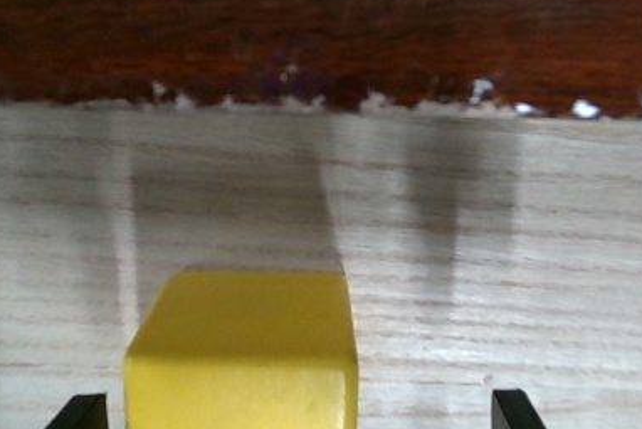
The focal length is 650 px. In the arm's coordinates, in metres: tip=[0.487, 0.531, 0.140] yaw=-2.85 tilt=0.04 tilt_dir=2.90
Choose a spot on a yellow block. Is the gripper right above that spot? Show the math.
Yellow block: at (244, 406)
Spot straight below the gripper: (300, 402)
Gap right in the picture ≈ -0.011 m
Gap up in the picture ≈ 0.016 m
Picture right, in the arm's axes = (cos(yaw), sin(yaw)) = (cos(-2.85), sin(-2.85)) = (-0.958, -0.287)
Picture up, in the arm's axes = (-sin(yaw), cos(yaw)) = (0.287, -0.958)
Move = gap right · picture right + gap up · picture up = -0.011 · (-0.958, -0.287) + 0.016 · (0.287, -0.958) = (0.015, -0.012) m
Target = tip + move = (0.487, 0.531) + (0.015, -0.012) = (0.502, 0.519) m
Length of the move = √(0.015² + (-0.012)²) = 0.019 m
Lined up (within 0.02 m)? 0.019 < 0.02, so yes
